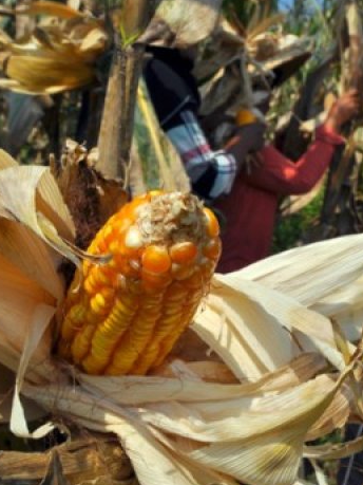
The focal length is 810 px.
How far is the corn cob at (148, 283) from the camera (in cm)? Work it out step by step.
Opposite edges: (190, 193), (89, 374)
Physical size ≈ 16.9 cm
Size in pixels = √((190 - 89)² + (374 - 193)²) = 207 px
Distance from the camera = focal length × physical size / size in pixels = 810 × 16.9 / 207 = 66.1 cm
